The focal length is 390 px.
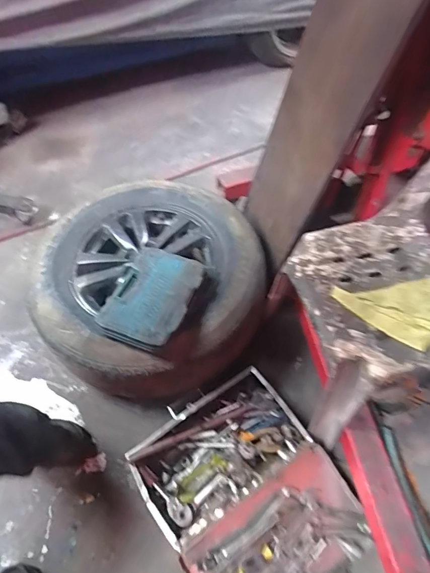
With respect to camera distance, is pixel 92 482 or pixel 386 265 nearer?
pixel 386 265

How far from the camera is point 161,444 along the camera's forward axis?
100.0 centimetres

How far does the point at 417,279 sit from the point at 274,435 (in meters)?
0.526

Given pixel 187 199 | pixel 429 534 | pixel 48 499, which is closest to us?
pixel 429 534

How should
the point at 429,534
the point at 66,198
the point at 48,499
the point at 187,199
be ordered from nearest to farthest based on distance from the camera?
1. the point at 429,534
2. the point at 48,499
3. the point at 187,199
4. the point at 66,198

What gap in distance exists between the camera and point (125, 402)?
1.138 meters

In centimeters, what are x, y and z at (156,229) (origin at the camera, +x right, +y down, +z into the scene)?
(-19.6, -19.1, 131.3)

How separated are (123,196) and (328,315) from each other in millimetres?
818

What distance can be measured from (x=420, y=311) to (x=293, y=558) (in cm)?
61.1

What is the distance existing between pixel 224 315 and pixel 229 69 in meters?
1.664

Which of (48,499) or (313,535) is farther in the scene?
(48,499)

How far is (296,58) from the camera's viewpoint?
200.7cm

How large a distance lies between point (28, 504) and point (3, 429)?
50.3cm

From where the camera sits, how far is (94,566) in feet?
3.088

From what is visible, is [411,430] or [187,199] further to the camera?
[187,199]

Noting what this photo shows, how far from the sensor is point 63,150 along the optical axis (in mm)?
1792

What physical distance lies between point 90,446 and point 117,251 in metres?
0.566

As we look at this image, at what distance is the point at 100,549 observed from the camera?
0.958 meters

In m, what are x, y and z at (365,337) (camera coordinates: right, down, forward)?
(0.305, 0.103, 0.798)

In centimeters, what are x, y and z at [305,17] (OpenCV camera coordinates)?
(43.3, -128.3, 187.3)

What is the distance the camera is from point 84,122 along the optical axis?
1.932m

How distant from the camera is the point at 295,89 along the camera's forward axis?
1.111 m

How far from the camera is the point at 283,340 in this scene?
4.013ft
